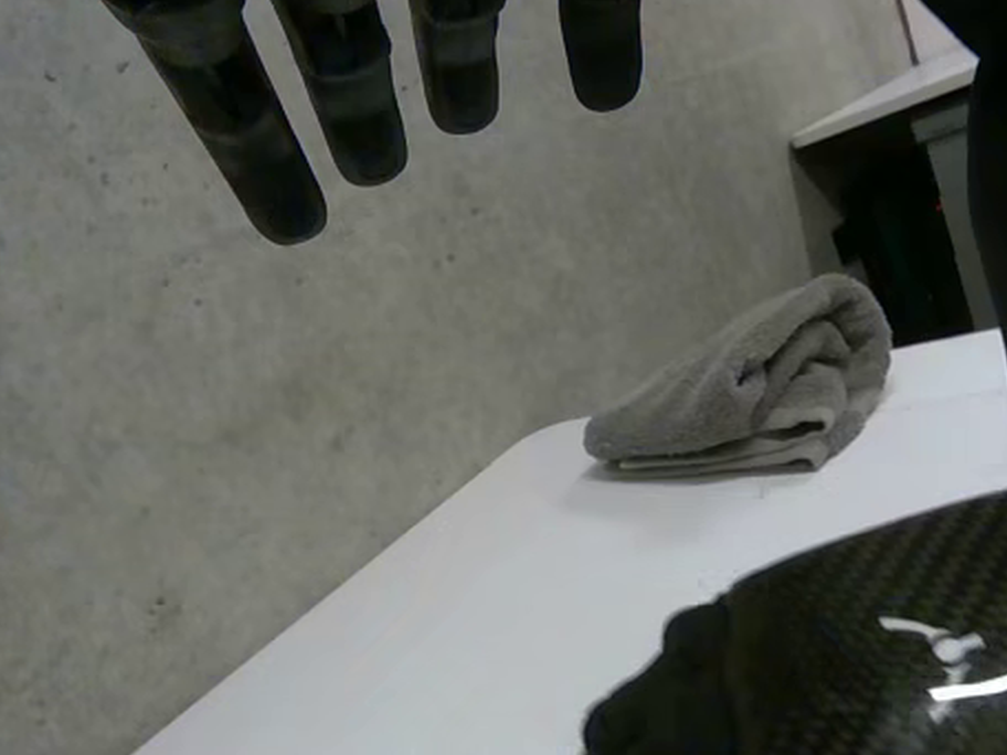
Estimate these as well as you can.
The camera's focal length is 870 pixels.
Q1. open gripper how much for the grey towel near (x=751, y=405) (mm)? Roughly is fine. Leave out the unit.
A1. 104

Q2. What is the depth value of the grey towel near (x=751, y=405) (mm)? Roughly is fine. Leave out the unit.
A2. 575

Q3. Along its longest axis, how long is the grey towel near (x=751, y=405) (mm)? Roughly is fine. Leave out the unit.
A3. 204

